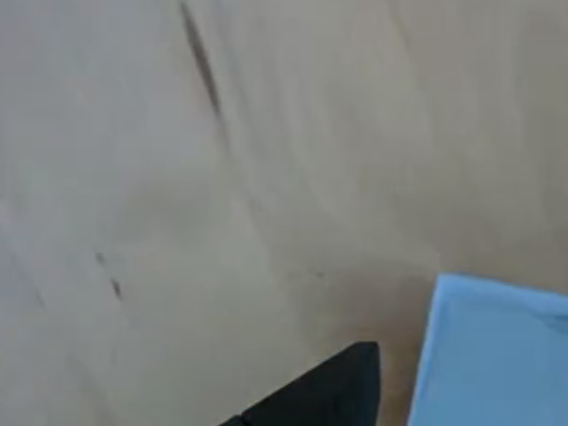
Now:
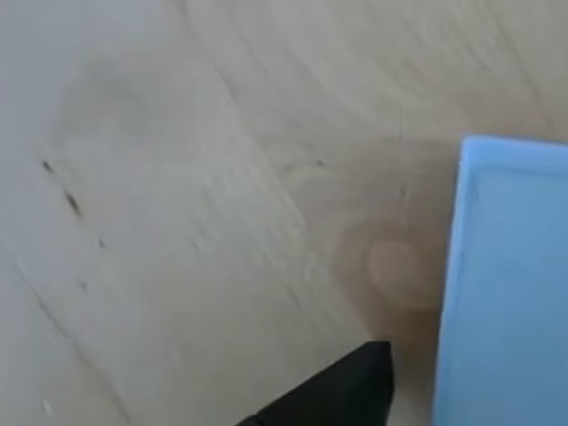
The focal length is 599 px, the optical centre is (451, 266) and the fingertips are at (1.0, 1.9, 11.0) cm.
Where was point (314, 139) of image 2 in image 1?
[317, 256]
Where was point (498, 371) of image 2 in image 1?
out of view
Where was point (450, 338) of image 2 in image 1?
out of view
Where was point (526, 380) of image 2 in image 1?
out of view
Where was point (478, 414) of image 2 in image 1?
out of view
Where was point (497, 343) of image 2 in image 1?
out of view
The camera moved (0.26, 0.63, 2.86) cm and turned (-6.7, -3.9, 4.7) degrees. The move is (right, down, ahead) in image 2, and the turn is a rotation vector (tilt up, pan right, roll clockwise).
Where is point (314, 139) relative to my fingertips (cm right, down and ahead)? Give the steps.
In image 1: (317, 256)
Lens distortion: small
Without the rotation = (317, 256) rotated by (6.7, 3.9, -4.7) degrees = (355, 195)
Parallax in y = 195 - 139 = 56 px
Pixels from centre = 195 - 266 = -71 px
Depth = (focal length × move down - pixels from centre × move ahead) / parallax = (599 × 0.63 - (-71) × 2.86) / 56 = (377.37 - (-203.06)) / 56 = 580.43 / 56 = 10.4 cm
Right of the camera = (x - centre x) × depth / focal length = (314 - 451) × 10.4 / 599 = -2.4 cm
Down from the camera = (y - centre y) × depth / focal length = (139 - 266) × 10.4 / 599 = -2.2 cm
From the fingertips = (right, down, depth) - fingertips = (-2.4, -2.2, 10.4) - (1.0, 1.9, 11.0) = (-3.4, -4.1, -0.6) cm
Is that point where the fingertips would close? no
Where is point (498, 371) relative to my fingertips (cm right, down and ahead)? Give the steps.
In image 1: out of view, so can't triangulate
Depth ≈ 9.2 cm
Right of the camera = (x - centre x) × depth / focal length = (498 - 451) × 9.2 / 599 = 0.7 cm
Down from the camera = (y - centre y) × depth / focal length = (371 - 266) × 9.2 / 599 = 1.6 cm
From the fingertips = (right, down, depth) - fingertips = (0.7, 1.6, 9.2) - (1.0, 1.9, 11.0) = (-0.3, -0.3, -1.8) cm
Is that point where the fingertips would close? yes
